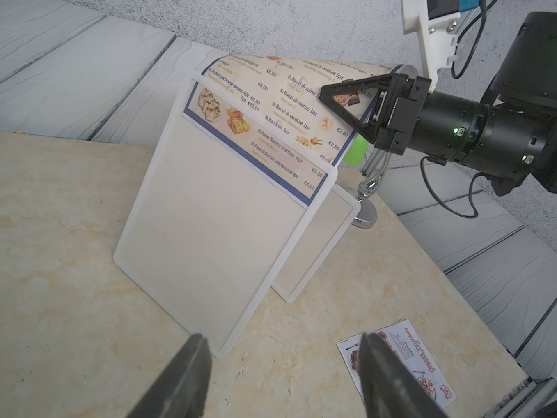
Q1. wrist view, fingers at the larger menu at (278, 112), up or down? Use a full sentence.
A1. To line up on the larger menu at (278, 112), the camera view shows the gripper should go up.

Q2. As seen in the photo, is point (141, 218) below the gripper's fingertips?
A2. No.

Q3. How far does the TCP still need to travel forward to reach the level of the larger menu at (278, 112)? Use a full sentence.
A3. Moving straight along its axis, the tool tip reaches the level of the larger menu at (278, 112) after 24.8 cm.

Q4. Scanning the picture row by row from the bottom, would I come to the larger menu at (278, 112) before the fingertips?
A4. No.

